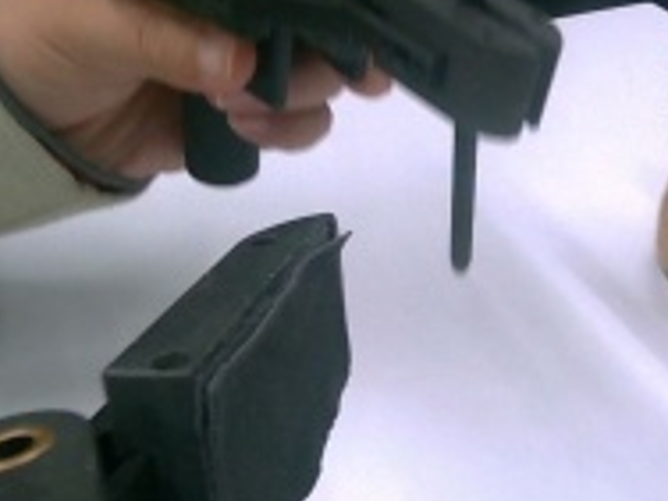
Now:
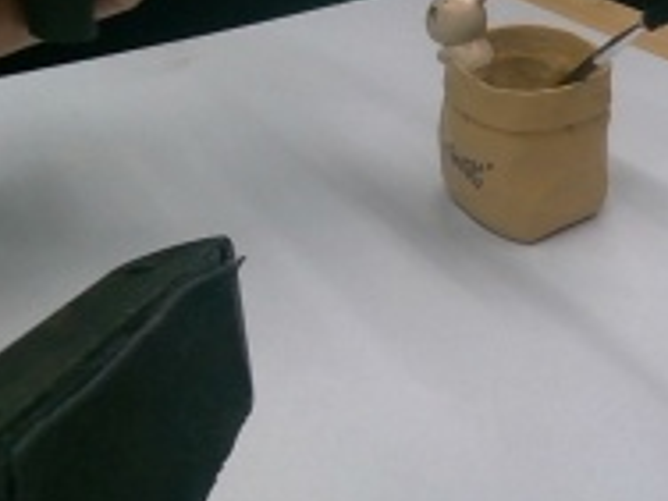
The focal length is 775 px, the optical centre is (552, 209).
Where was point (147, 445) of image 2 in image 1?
on the gripper
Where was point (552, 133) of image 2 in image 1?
out of view
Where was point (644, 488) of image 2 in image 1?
out of view
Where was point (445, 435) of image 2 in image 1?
out of view
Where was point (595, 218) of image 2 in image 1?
out of view
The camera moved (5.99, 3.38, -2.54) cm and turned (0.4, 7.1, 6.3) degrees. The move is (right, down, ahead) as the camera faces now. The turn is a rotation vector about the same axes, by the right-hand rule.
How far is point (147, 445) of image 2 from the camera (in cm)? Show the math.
Same point in image 1: it moves with the camera, so can't triangulate
Depth by eye: about 6.9 cm
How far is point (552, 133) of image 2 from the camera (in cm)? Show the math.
Same point in image 1: out of view, so can't triangulate
Depth by eye: about 32.6 cm
